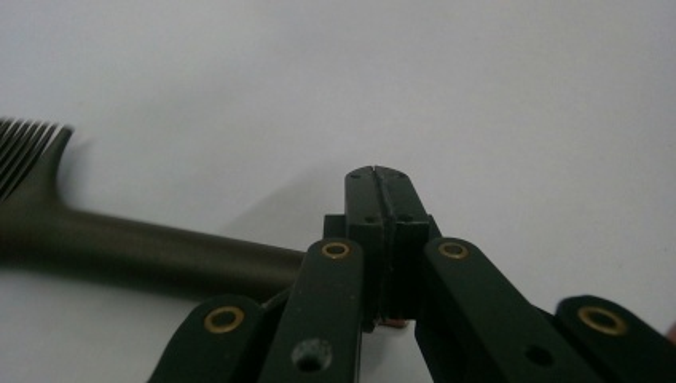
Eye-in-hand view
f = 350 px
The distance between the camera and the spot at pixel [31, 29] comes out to 13.3 cm.
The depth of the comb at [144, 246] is 10.1 cm.
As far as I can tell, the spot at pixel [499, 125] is 15.4 cm from the camera.
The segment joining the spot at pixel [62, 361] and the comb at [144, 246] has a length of 3.7 cm.
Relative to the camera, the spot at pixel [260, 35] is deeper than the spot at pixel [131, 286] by 4.8 cm.
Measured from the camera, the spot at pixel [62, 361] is 9.5 cm away.
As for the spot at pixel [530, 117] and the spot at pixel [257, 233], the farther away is the spot at pixel [530, 117].
